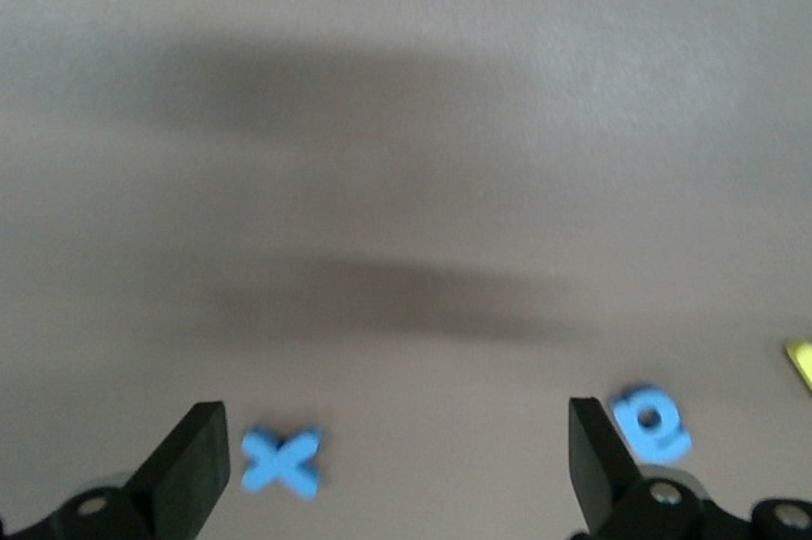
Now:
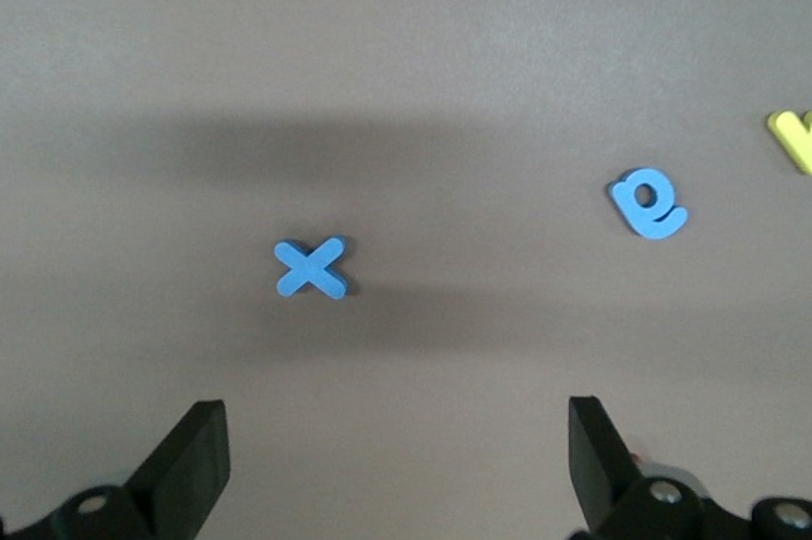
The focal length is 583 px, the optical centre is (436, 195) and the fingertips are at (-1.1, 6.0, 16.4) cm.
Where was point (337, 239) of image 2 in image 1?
[313, 435]
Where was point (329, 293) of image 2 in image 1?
[297, 492]
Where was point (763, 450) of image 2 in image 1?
out of view
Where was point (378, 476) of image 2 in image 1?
out of view
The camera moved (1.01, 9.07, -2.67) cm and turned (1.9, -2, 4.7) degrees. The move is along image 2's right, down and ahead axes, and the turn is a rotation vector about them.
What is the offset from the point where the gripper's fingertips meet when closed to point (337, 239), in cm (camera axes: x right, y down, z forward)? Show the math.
Same point in image 1: (313, 435)
Lens distortion: small
Without the rotation = (313, 435) rotated by (-1.9, 2, -4.7) degrees = (353, 465)
Parallax in y = 465 − 239 = 226 px
Pixels from centre = 465 − 195 = 270 px
Depth = (focal length × move down − pixels from centre × move ahead) / parallax = (583 × 9.07 − 270 × (-2.67)) / 226 = (5287.81 − (-720.9)) / 226 = 6008.71 / 226 = 26.6 cm
Right of the camera = (x − centre x) × depth / focal length = (337 − 436) × 26.6 / 583 = -4.5 cm
Down from the camera = (y − centre y) × depth / focal length = (239 − 195) × 26.6 / 583 = 2.0 cm
From the fingertips = (right, down, depth) − fingertips = (-4.5, 2.0, 26.6) − (-1.1, 6.0, 16.4) = (-3.4, -4.0, 10.2) cm
Between the fingers? no
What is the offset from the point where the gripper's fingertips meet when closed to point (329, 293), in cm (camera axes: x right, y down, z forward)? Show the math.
Same point in image 1: (297, 492)
Lens distortion: small
Without the rotation = (297, 492) rotated by (-1.9, 2, -4.7) degrees = (342, 524)
Parallax in y = 524 − 293 = 231 px
Pixels from centre = 524 − 195 = 329 px
Depth = (focal length × move down − pixels from centre × move ahead) / parallax = (583 × 9.07 − 329 × (-2.67)) / 231 = (5287.81 − (-878.43)) / 231 = 6166.24 / 231 = 26.7 cm
Right of the camera = (x − centre x) × depth / focal length = (329 − 436) × 26.7 / 583 = -4.9 cm
Down from the camera = (y − centre y) × depth / focal length = (293 − 195) × 26.7 / 583 = 4.5 cm
From the fingertips = (right, down, depth) − fingertips = (-4.9, 4.5, 26.7) − (-1.1, 6.0, 16.4) = (-3.8, -1.5, 10.3) cm
Between the fingers? no
